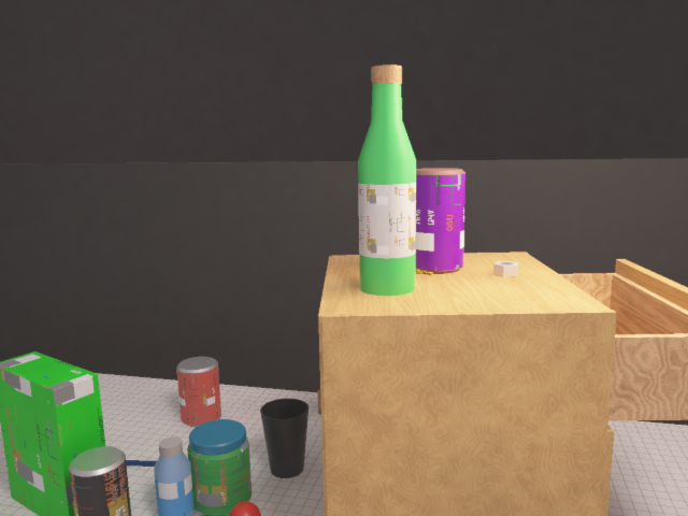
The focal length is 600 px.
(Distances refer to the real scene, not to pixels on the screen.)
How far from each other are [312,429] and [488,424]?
55.0 cm

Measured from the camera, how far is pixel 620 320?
0.788 m

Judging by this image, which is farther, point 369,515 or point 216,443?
point 216,443

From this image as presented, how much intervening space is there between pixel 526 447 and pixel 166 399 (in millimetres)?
826

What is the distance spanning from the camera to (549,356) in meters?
0.556

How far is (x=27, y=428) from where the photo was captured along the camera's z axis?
804 millimetres

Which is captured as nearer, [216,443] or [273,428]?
[216,443]

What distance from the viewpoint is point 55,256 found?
152.2cm

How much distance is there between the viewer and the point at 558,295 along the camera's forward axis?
60.9cm

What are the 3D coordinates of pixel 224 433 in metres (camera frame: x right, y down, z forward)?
(-0.168, 0.246, 0.833)

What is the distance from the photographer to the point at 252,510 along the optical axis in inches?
30.47

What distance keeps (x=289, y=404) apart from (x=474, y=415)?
445 mm

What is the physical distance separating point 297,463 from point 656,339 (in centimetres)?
55.9

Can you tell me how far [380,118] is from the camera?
59.8 centimetres

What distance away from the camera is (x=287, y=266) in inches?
54.04

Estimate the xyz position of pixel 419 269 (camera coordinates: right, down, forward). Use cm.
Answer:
(9.1, 1.4, 71.5)

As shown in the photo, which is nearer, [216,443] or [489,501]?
[489,501]
